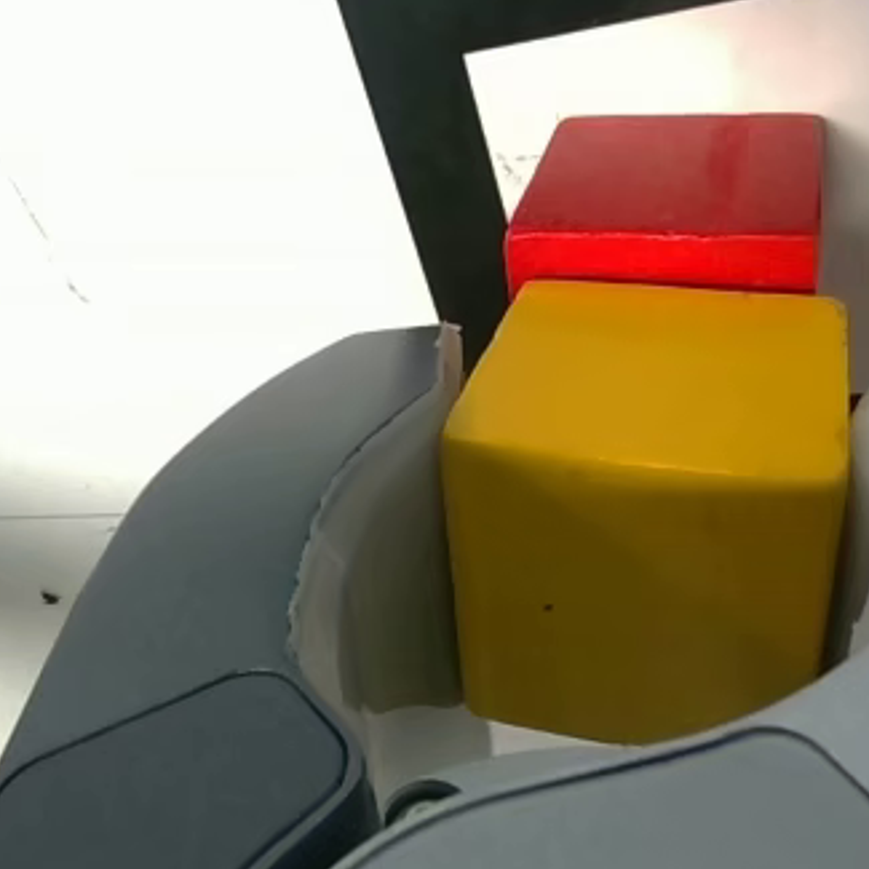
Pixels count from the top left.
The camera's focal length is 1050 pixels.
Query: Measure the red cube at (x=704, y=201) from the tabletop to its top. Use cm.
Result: It stands 4.2 centimeters high.
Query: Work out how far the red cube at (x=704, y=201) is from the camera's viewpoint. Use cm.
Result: Around 13.6 centimeters.
